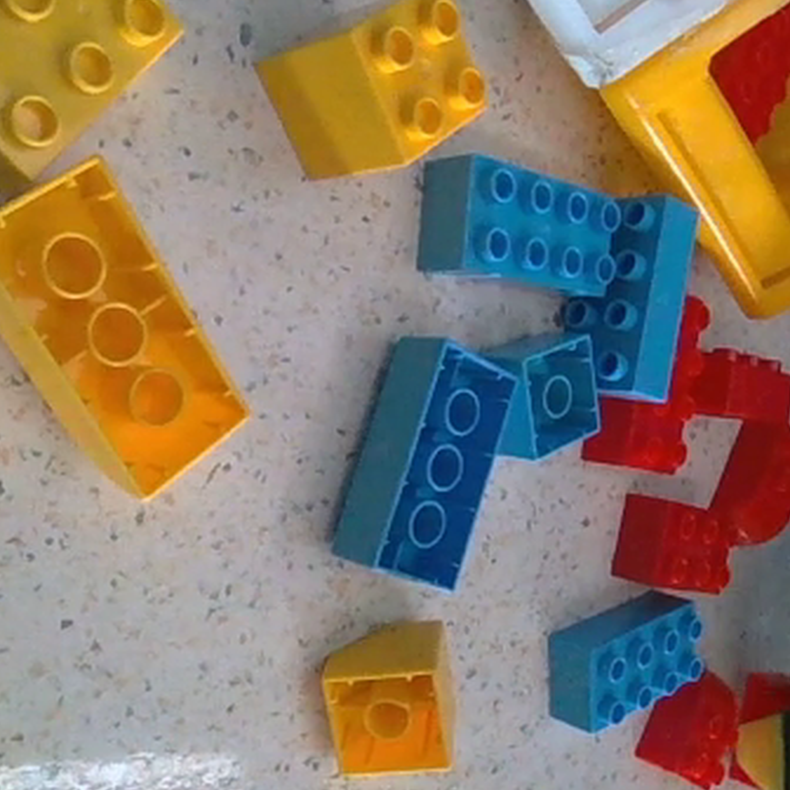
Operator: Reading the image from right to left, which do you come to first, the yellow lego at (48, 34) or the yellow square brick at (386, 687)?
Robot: The yellow square brick
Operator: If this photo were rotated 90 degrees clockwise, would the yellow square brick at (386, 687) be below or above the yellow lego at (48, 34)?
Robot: Below
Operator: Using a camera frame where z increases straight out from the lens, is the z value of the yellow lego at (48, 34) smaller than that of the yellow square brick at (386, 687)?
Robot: Yes
